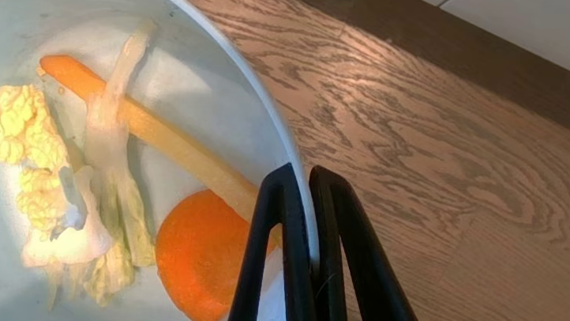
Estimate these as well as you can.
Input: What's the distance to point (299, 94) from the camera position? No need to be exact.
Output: Looks like 77 centimetres.
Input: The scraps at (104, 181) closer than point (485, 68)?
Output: yes
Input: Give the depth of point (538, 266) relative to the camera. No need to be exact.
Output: 79 centimetres or so.
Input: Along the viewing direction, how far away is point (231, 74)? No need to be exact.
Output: Roughly 14 centimetres from the viewpoint.
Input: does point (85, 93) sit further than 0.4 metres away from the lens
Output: no
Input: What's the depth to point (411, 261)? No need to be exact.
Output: Roughly 79 centimetres.
